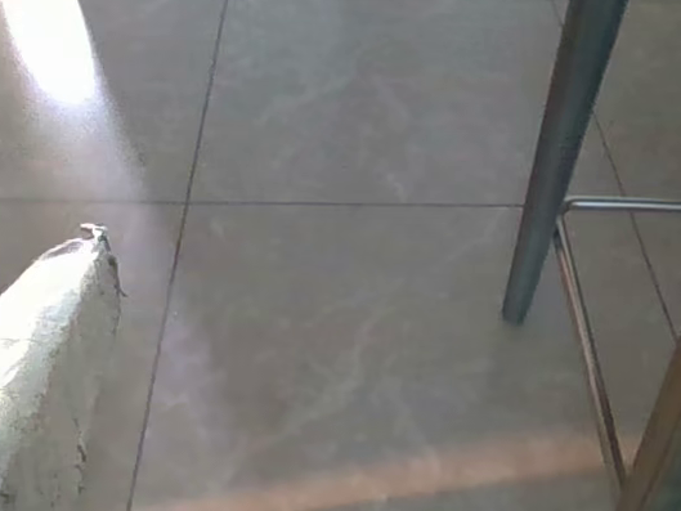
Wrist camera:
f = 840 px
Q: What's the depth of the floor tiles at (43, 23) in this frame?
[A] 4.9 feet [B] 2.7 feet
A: [A]
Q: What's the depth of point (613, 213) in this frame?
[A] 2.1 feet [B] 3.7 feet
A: [B]
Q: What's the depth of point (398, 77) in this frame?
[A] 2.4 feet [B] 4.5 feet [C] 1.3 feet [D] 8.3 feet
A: [B]
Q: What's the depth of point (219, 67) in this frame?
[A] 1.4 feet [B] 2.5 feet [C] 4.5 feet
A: [C]
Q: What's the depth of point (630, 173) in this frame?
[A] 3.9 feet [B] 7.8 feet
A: [A]
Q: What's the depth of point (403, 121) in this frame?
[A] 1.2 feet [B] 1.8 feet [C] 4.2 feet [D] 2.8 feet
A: [C]
